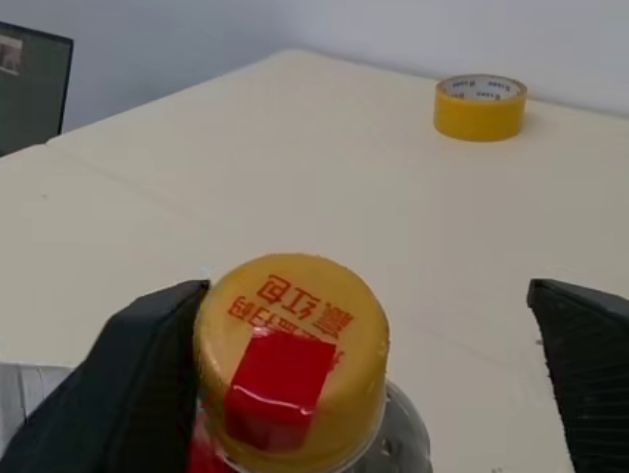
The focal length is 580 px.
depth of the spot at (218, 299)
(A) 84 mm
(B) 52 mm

(A)

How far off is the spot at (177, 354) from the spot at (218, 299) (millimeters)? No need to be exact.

10 mm

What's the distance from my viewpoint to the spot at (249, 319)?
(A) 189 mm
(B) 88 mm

(B)

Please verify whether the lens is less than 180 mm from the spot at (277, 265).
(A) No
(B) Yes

(B)

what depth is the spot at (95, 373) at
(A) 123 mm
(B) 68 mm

(B)

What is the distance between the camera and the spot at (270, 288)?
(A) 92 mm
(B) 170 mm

(A)

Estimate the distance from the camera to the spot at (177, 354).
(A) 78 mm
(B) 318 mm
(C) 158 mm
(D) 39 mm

(A)

